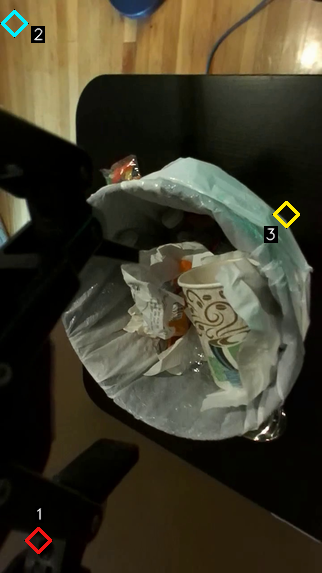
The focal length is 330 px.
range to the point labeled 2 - 158.8 cm
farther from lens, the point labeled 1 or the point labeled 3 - the point labeled 3
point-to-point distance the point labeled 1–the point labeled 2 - 211.8 cm
